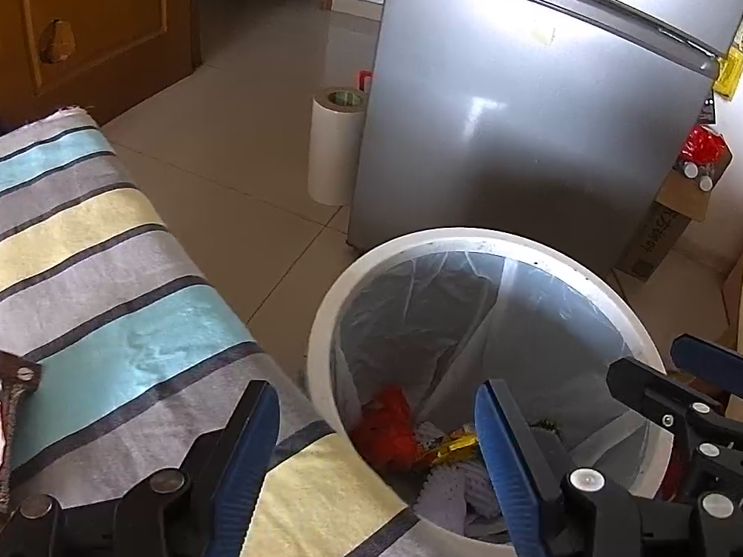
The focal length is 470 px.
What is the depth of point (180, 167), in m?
1.108
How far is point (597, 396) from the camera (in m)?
0.328
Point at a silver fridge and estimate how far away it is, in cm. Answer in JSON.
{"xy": [598, 28], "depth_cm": 49.3}
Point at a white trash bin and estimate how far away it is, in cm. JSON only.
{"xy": [443, 312], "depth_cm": 38.9}
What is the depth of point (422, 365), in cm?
43.0
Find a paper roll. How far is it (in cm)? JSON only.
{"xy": [337, 113], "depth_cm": 90.1}
